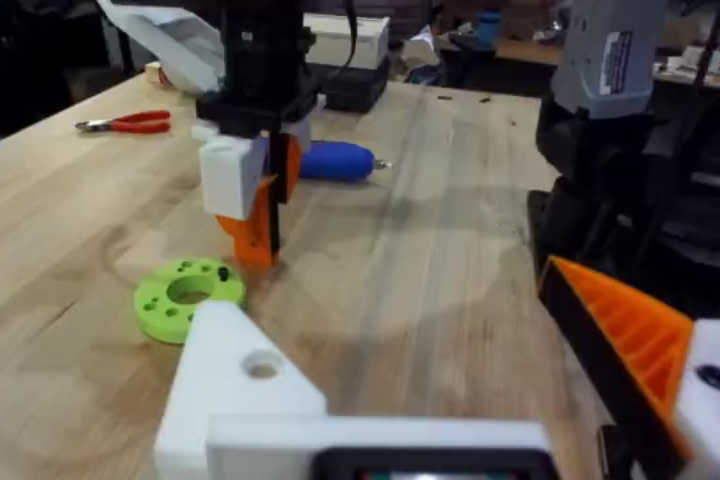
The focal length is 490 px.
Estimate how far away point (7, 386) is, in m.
0.338
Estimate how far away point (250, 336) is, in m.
0.144
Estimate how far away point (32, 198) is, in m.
0.547
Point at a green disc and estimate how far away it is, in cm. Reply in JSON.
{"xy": [192, 280], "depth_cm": 41.2}
